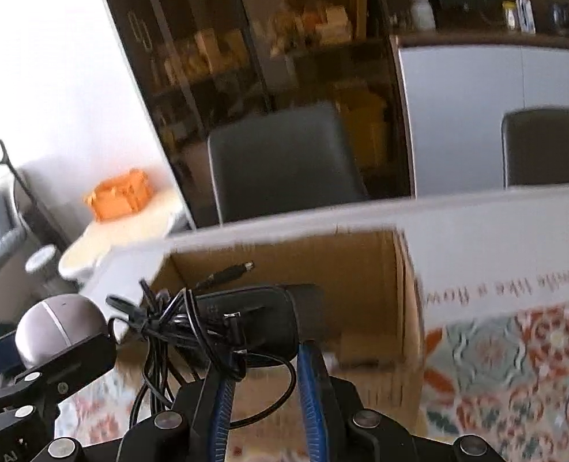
In the actual world, pixel x=384, y=191 is how far from pixel x=105, y=173?
A. 0.64 meters
B. 0.14 meters
C. 0.30 meters
D. 1.37 meters
D
In the actual world, pixel x=33, y=213 is how far from pixel x=216, y=120?
A. 1.20 meters
B. 0.36 meters
C. 2.17 meters
D. 0.66 meters
A
In the actual world, pixel x=467, y=451 is how far from pixel x=17, y=203?
A. 3.80 meters
B. 11.13 meters
C. 6.50 meters
D. 2.22 meters
D
Distance of pixel x=105, y=173 from camera < 0.7 meters?
A. Yes
B. No
B
Answer this for the image: pixel x=216, y=120 closer to the camera than pixel x=33, y=213?
A. Yes
B. No
A
